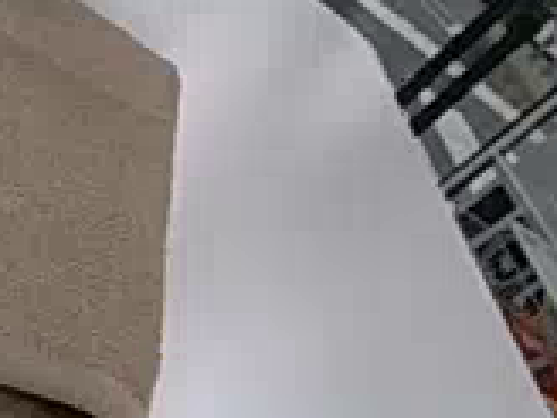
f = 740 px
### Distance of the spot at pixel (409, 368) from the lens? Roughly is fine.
About 45 cm.

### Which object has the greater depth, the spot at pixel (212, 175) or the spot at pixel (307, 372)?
The spot at pixel (212, 175).

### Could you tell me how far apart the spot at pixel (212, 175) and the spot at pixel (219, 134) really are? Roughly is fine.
About 5 cm.

